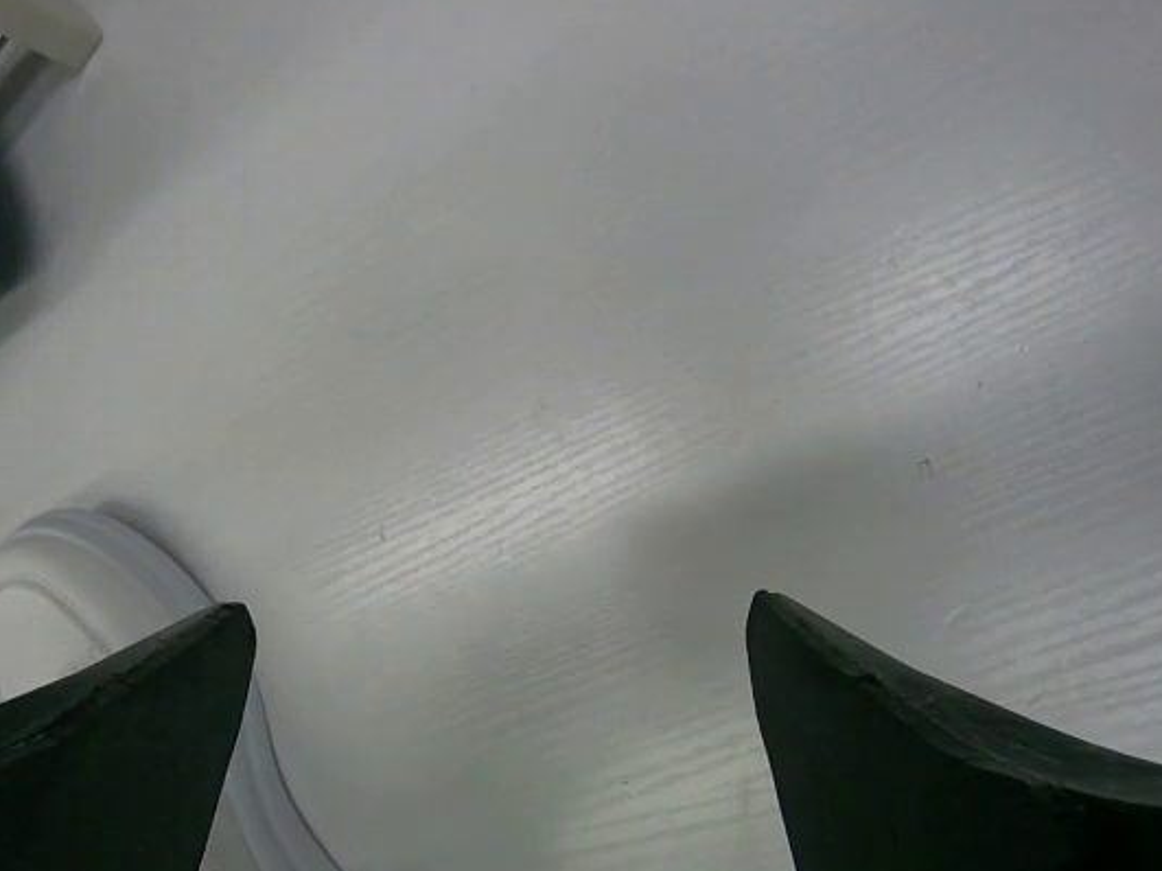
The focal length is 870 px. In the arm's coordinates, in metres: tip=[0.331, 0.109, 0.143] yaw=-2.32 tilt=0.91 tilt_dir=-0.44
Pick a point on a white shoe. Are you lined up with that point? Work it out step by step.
White shoe: at (77, 587)
Spot straight below the gripper: (655, 562)
Error right in the image ≈ -0.221 m
Error up in the image ≈ -0.013 m
Image right, in the arm's axes = (cos(yaw), sin(yaw)) = (cos(-2.32), sin(-2.32)) = (-0.681, -0.732)
Image up, in the arm's axes = (-sin(yaw), cos(yaw)) = (0.732, -0.681)
Move = error right × image right + error up × image up = -0.221 × (-0.681, -0.732) + (-0.013) × (0.732, -0.681) = (0.141, 0.171) m
Goal = tip + move = (0.331, 0.109) + (0.141, 0.171) = (0.472, 0.280) m
Distance to move = √(0.141² + 0.171²) = 0.222 m
Lined up (within 0.02 m)? 0.222 ≥ 0.02, so no
